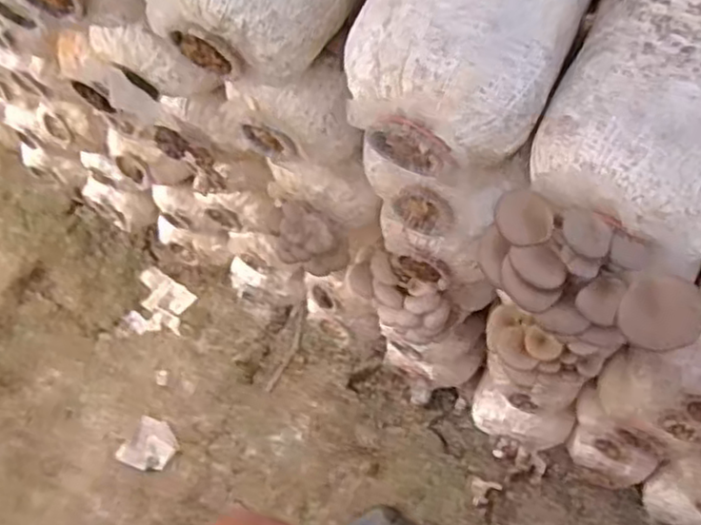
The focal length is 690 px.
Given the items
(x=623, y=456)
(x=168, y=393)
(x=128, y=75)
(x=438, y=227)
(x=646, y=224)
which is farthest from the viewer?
(x=168, y=393)

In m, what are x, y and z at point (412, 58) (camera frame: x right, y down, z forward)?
(0.040, -0.131, 0.442)

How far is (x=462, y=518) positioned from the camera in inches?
47.46

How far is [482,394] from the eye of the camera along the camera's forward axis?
3.700 ft

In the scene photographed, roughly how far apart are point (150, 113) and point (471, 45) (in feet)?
1.292

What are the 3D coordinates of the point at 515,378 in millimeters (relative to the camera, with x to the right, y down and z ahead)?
(158, 111, 656)

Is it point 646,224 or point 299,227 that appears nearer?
point 646,224

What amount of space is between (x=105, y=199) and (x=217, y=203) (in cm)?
37.5

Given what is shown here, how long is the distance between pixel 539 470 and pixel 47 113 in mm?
1028

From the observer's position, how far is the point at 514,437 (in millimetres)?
1091

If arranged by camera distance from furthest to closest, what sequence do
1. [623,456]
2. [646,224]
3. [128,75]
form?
[623,456] → [128,75] → [646,224]

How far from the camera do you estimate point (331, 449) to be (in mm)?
1273

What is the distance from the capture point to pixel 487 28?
0.440 meters

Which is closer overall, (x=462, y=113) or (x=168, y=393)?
(x=462, y=113)

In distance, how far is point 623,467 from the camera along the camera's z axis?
1.034 meters

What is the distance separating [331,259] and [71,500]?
84.2 cm

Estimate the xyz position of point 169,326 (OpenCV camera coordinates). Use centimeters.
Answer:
(-35.8, 12.7, 140.2)

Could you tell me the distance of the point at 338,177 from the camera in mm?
725

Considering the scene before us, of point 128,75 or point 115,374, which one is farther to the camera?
point 115,374

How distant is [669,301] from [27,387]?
1.294 meters

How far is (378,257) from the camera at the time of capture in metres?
0.789

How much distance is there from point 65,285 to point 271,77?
3.466ft

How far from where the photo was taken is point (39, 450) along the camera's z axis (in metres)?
1.336
